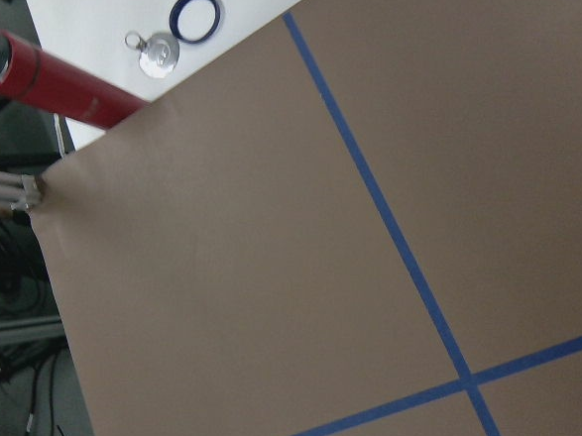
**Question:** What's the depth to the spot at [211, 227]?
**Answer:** It's about 48.4 cm away.

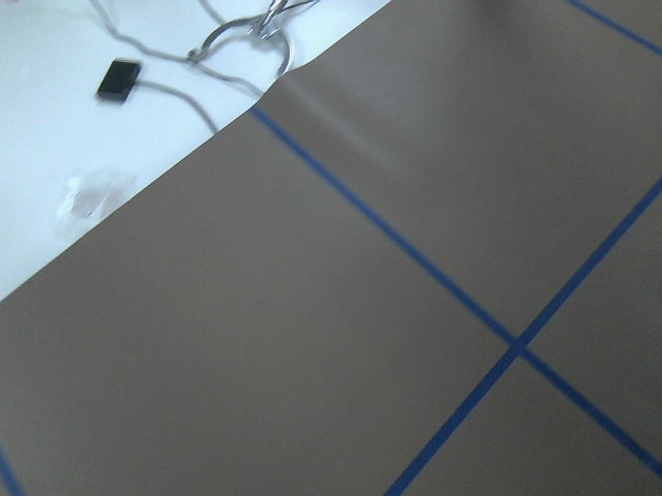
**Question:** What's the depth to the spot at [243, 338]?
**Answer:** It's about 46.5 cm away.

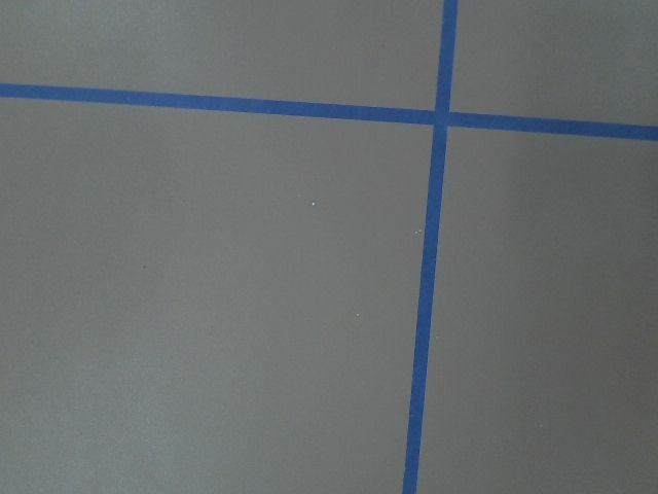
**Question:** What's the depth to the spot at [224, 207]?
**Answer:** It's about 34.9 cm away.

